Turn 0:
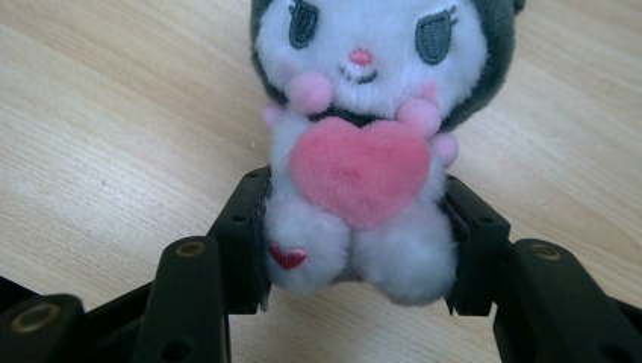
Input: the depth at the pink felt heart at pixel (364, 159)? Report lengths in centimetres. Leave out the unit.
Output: 6.1
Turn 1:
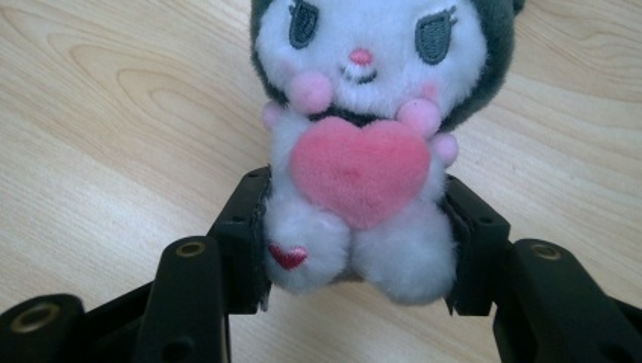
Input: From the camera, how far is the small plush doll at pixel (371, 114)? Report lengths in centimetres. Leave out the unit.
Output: 6.8
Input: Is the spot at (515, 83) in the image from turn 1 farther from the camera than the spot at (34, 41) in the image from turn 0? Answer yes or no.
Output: yes
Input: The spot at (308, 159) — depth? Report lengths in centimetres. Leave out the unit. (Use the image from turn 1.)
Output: 6.3
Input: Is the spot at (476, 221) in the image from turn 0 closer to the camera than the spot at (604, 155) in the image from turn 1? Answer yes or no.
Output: yes
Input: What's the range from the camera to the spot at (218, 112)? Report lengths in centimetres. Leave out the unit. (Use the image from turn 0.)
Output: 14.1
